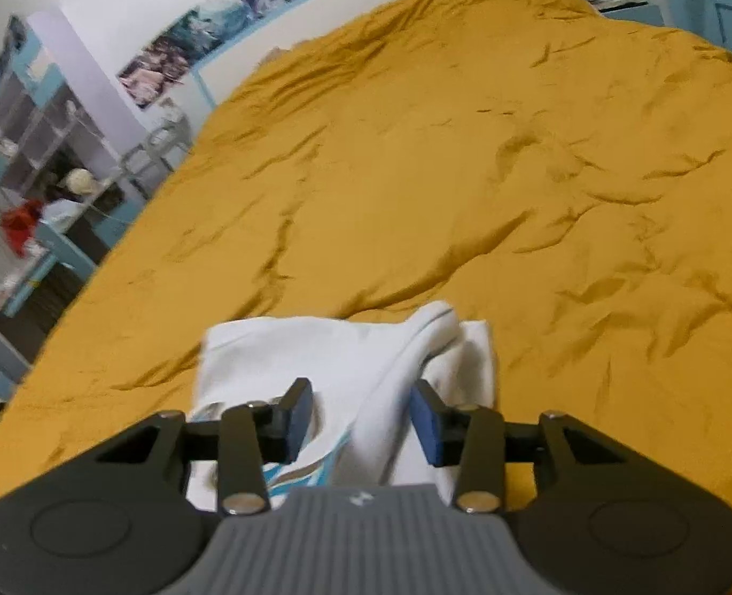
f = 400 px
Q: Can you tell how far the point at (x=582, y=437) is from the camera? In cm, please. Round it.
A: Close to 8 centimeters.
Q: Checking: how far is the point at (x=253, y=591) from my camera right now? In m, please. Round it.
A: Depth: 0.04 meters.
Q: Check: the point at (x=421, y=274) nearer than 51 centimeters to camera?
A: yes
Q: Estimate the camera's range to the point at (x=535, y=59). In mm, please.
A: 656 millimeters from the camera.
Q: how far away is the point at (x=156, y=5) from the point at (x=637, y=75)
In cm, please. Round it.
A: Somewhere around 225 centimeters.
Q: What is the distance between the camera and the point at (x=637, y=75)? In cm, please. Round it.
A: Around 42 centimeters.
